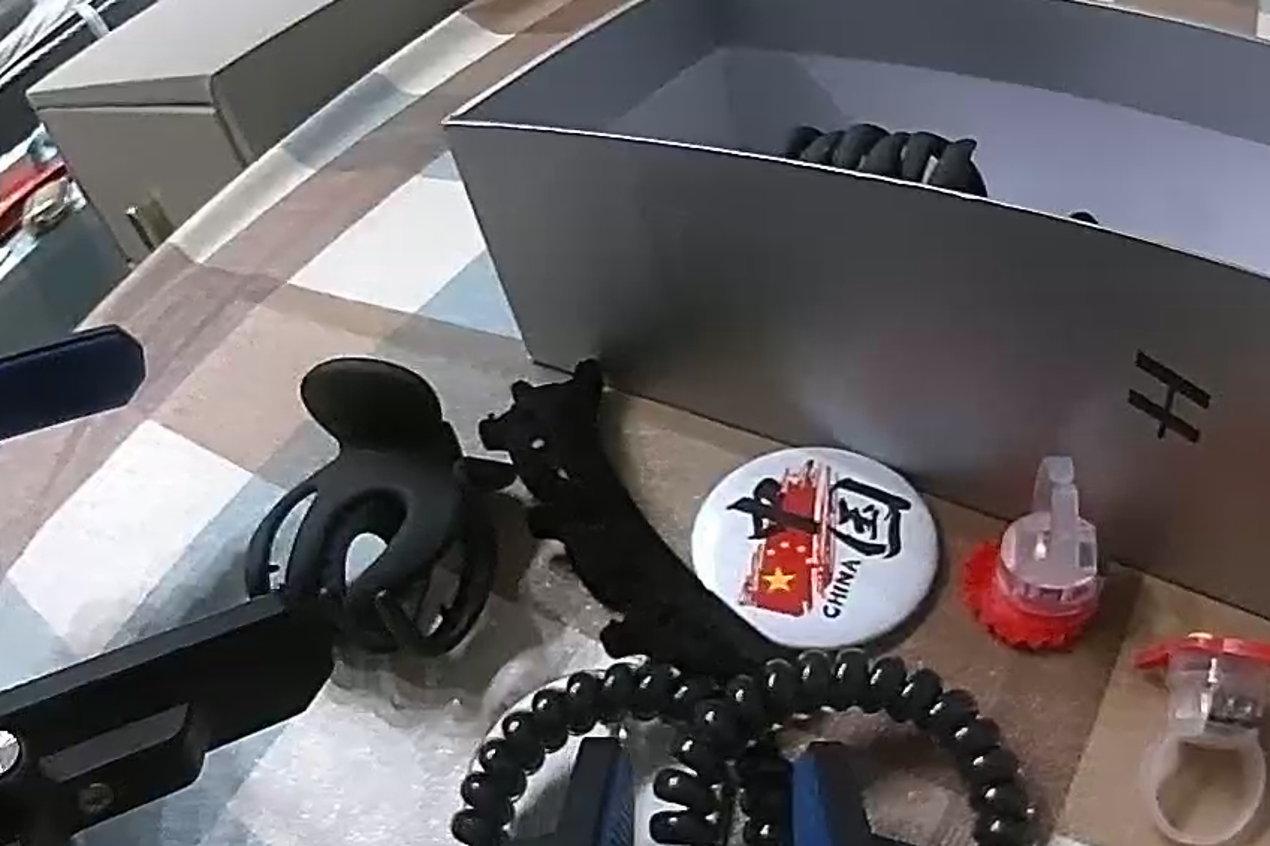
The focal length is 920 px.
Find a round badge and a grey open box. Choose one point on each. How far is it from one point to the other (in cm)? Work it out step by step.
Round badge: at (829, 550), depth ≈ 15.6 cm
Grey open box: at (991, 331), depth ≈ 13.2 cm
Gap in the image plane ≈ 4.0 cm
Depth gap = 15.6 - 13.2 = 2.4 cm
Straight-line distance = √(gap in the image plane² + depth gap²) = √(4.0² + 2.4²) = 4.7 cm
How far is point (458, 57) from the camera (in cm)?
37.3
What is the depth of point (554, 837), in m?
0.095
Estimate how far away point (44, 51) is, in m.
1.091
